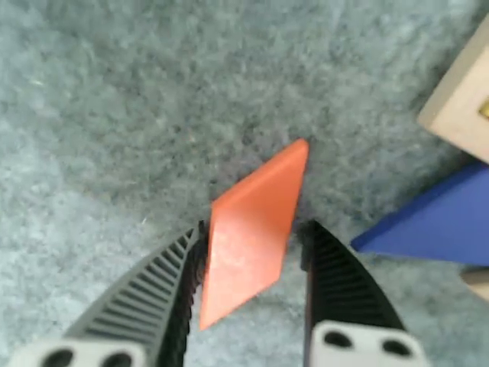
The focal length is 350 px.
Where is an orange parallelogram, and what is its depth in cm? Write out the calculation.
Location: (252, 217)
Endpoints: (210, 224), (286, 242)
Size in pixels = sqrt((286 - 210)**2 + (242 - 224)**2) = 78 px
Physical size ~ 2.4 cm
Distance = focal length * physical size / size in pixels = 350 * 2.4 / 78 = 10.8 cm
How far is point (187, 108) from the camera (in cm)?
9.6
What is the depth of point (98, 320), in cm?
8.1
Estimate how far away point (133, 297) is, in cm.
8.8
